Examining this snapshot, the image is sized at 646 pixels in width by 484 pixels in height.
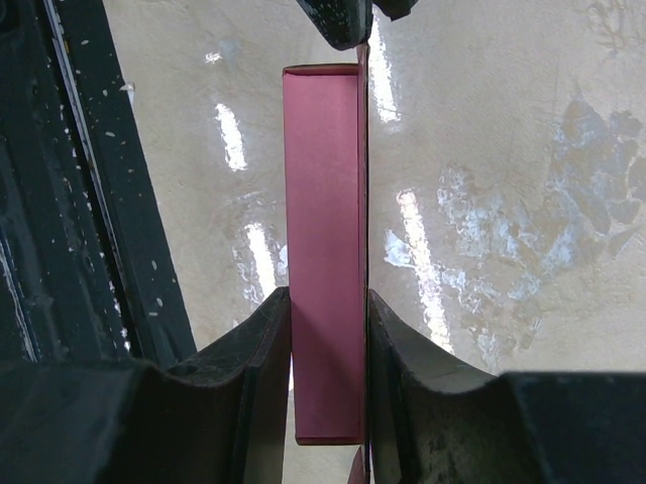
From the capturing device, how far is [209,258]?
25.4 centimetres

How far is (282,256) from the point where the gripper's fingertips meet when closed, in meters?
0.107

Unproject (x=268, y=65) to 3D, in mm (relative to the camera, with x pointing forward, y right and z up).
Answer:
(243, -38, 113)

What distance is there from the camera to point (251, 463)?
0.232 feet

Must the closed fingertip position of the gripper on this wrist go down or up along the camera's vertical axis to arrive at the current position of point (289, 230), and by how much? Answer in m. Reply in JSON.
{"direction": "up", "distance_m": 0.024}

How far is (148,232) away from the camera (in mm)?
257

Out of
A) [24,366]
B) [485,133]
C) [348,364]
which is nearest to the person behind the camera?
[24,366]

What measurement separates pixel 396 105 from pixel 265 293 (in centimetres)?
14.3

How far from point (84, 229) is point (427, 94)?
23.2 centimetres

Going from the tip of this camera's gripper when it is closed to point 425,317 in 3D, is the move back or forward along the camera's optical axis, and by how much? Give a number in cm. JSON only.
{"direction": "forward", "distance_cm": 10.1}

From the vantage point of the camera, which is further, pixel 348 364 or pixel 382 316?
pixel 348 364

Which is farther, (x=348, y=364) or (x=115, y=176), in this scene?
(x=115, y=176)

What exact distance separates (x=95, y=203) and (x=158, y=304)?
77 millimetres

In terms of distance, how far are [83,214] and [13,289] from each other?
0.221ft

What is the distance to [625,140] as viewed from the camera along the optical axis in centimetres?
23.7

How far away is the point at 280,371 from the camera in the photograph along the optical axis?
0.098m

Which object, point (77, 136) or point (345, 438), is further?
point (77, 136)

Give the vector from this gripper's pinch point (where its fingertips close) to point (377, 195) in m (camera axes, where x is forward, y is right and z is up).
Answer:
(0.097, 0.030, 0.051)

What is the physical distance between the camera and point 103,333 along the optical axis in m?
0.255

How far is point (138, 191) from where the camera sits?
0.837 feet

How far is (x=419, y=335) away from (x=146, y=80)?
9.45 inches

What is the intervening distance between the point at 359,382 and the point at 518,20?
0.762ft

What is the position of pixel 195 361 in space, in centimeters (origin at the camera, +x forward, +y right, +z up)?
(8.0, -2.7, -2.3)

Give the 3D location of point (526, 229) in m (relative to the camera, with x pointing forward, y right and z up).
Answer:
(0.244, 0.121, 0.012)

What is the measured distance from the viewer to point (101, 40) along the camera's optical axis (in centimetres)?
24.8

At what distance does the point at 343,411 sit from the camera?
13.6 cm

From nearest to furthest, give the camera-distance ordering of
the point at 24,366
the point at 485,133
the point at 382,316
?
1. the point at 24,366
2. the point at 382,316
3. the point at 485,133
